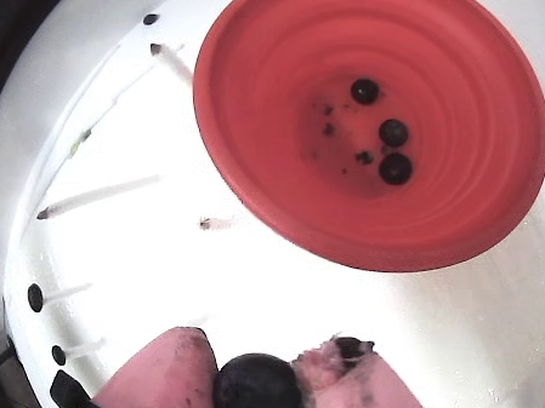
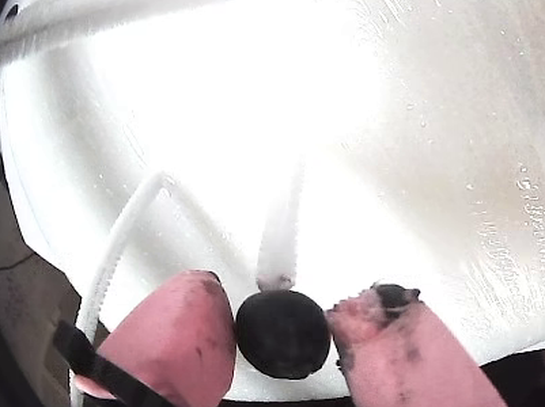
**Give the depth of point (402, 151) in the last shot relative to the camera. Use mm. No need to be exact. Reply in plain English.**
The estimated depth of point (402, 151) in the last shot from the camera is 176 mm.

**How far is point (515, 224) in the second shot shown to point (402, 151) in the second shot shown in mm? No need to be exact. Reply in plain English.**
distance from point (515, 224) in the second shot shown to point (402, 151) in the second shot shown is roughly 52 mm

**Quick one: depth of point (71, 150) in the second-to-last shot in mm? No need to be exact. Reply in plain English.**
Looking through the camera, point (71, 150) in the second-to-last shot is about 177 mm away.

